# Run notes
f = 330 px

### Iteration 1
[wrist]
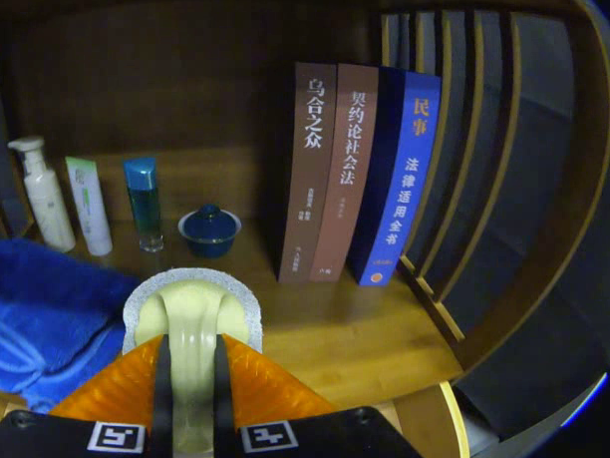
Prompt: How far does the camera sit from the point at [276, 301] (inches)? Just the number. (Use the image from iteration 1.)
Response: 14

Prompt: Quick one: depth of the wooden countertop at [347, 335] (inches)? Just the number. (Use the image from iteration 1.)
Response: 13


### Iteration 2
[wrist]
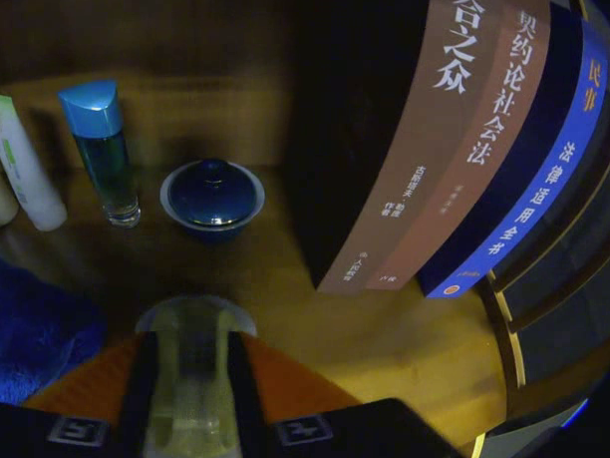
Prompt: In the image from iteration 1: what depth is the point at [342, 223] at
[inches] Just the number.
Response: 13

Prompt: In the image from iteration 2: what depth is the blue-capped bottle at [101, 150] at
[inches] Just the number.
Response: 7


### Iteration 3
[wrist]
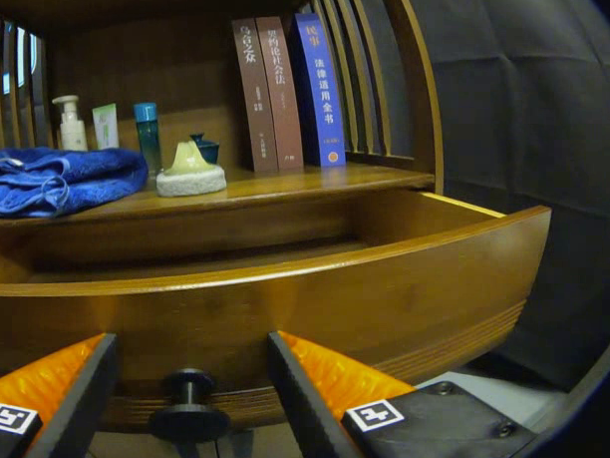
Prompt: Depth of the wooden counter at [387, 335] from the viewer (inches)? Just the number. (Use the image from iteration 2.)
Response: 9

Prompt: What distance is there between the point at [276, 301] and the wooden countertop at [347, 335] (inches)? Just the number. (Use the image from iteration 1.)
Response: 4

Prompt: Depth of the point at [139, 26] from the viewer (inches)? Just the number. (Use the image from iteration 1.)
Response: 11

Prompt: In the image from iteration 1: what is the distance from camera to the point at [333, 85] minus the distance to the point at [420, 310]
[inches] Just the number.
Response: -4

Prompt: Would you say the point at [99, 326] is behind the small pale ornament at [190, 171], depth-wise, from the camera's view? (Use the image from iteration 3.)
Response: No.

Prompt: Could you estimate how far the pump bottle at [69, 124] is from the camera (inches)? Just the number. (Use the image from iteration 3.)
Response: 16

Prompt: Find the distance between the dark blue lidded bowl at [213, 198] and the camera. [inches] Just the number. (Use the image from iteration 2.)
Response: 8

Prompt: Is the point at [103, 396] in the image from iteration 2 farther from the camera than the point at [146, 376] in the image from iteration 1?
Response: No.

